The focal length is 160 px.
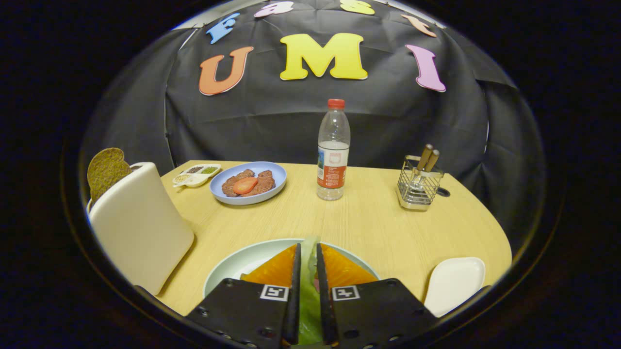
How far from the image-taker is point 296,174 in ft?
1.611

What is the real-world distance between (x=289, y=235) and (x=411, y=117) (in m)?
0.678

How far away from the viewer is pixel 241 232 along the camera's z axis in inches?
9.48

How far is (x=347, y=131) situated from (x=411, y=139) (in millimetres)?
475

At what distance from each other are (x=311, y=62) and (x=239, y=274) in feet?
2.524

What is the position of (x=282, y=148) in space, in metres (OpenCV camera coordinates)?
(-0.140, -0.146, 0.649)

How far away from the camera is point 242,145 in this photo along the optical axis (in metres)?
0.644

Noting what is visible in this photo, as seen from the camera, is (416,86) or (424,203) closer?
(424,203)

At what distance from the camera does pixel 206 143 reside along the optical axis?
2.068 ft

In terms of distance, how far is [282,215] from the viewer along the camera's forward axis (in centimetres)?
29.8

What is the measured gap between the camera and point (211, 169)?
463 mm

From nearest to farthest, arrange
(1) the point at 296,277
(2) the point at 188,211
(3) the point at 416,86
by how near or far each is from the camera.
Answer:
1. (1) the point at 296,277
2. (2) the point at 188,211
3. (3) the point at 416,86

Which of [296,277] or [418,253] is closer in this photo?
[296,277]

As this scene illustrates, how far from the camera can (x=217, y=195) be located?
0.983 feet

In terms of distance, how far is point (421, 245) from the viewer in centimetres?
19.2

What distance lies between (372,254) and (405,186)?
0.202 m

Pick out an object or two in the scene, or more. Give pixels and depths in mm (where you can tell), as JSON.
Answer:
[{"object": "white toaster", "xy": [138, 228]}, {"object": "tomato slice", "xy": [248, 183], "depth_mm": 363}, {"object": "pale round plate", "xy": [233, 264], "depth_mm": 148}, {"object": "white tray", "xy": [454, 283]}, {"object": "wire cutlery holder", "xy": [419, 186]}, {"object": "small condiment dish", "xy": [197, 174], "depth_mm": 421}]

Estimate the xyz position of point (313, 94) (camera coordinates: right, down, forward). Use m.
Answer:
(-0.007, -0.382, 0.543)
